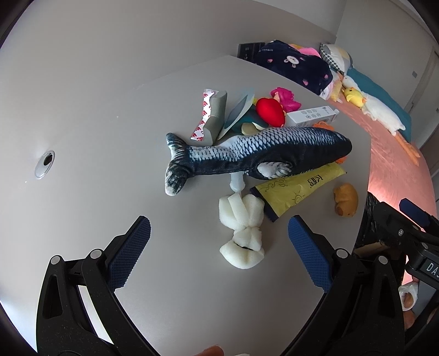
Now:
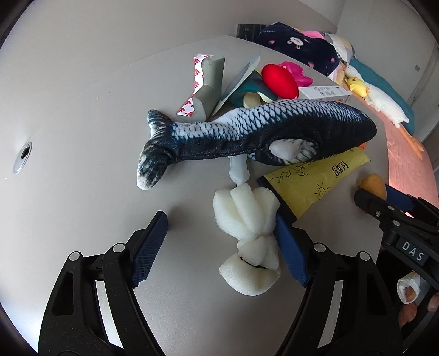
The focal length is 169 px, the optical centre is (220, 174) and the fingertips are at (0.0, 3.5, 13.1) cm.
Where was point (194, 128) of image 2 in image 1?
[205, 152]
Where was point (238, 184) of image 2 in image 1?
[235, 192]
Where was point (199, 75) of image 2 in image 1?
[206, 106]
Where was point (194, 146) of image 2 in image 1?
[206, 165]
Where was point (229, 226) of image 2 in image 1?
[228, 221]
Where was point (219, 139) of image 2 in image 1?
[223, 160]
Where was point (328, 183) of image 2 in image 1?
[304, 192]
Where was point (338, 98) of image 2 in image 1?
[323, 119]
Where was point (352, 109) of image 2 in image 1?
[327, 133]
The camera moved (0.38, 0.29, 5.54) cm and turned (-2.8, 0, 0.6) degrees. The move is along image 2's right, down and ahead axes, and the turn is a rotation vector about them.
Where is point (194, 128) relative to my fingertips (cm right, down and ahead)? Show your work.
Same point in image 1: (205, 152)
Lens distortion: small
With the camera's turn undone = (205, 152) rotated by (2.8, 0, -0.6) degrees = (205, 144)
Shift in y = 144 - 128 = 16 px
Pixels from centre = 144 - 174 = -30 px
Depth = (focal length · move down - pixels from centre · move ahead) / shift = (169 · 0.29 - (-30) · 5.54) / 16 = (49.01 - (-166.2)) / 16 = 215.21 / 16 = 13.5 cm
Right of the camera = (x - centre x) · depth / focal length = (194 - 220) · 13.5 / 169 = -2.1 cm
Down from the camera = (y - centre y) · depth / focal length = (128 - 174) · 13.5 / 169 = -3.7 cm
Offset = (right, down, depth) - fingertips = (-2.1, -3.7, 13.5) - (0.0, 3.5, 13.1) = (-2.1, -7.2, 0.4) cm
Would closing now pinch that exact spot? no
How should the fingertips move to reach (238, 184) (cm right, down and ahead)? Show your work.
Same point in image 1: (235, 192)
Lens distortion: small
With the camera's turn undone = (235, 192) rotated by (2.8, 0, -0.6) degrees = (235, 184)
Shift in x = 235 - 238 = -3 px, too small to triangulate
Estimated depth ≈ 13.0 cm
Right of the camera = (x - centre x) · depth / focal length = (238 - 220) · 13.0 / 169 = 1.4 cm
Down from the camera = (y - centre y) · depth / focal length = (184 - 174) · 13.0 / 169 = 0.8 cm
Offset = (right, down, depth) - fingertips = (1.4, 0.8, 13.0) - (0.0, 3.5, 13.1) = (1.4, -2.7, -0.1) cm
Would closing now pinch that exact spot? no
